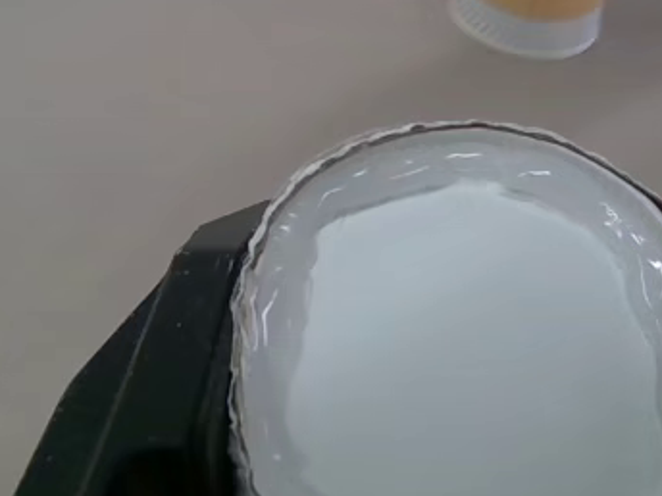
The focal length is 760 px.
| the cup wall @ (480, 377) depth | 3 in |
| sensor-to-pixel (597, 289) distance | 3 in |
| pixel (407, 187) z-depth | 3 in |
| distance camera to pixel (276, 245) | 3 in |
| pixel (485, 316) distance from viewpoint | 3 in |
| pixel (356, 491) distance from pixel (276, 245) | 1 in |
